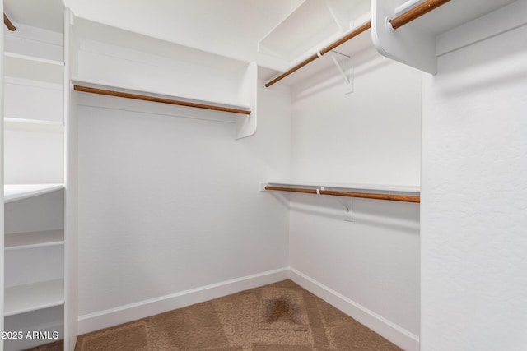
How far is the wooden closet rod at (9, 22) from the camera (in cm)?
124.4
